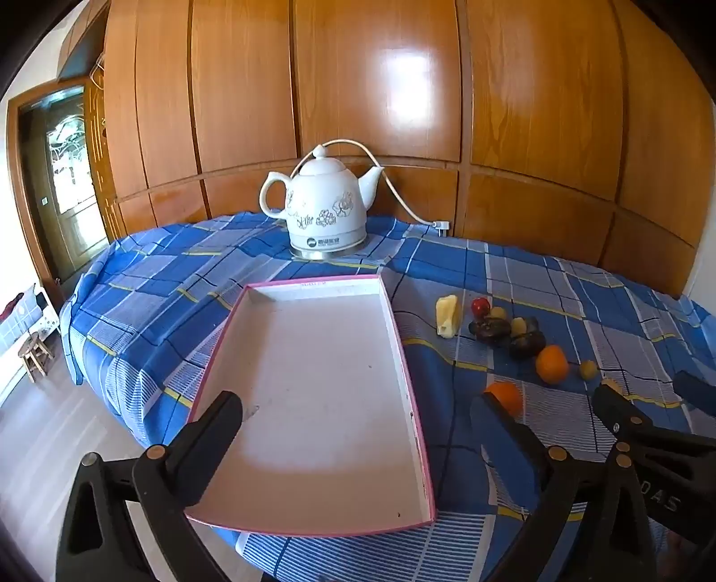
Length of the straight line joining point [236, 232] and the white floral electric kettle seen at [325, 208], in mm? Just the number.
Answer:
334
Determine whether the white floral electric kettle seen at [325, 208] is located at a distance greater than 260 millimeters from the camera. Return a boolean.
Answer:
True
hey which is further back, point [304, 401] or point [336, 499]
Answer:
point [304, 401]
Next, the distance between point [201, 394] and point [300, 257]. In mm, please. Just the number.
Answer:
324
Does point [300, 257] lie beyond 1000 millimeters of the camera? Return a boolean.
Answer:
False
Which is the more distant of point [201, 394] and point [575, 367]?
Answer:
point [575, 367]
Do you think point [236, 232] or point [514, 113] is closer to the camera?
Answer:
point [514, 113]
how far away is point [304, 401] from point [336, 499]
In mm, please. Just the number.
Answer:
98
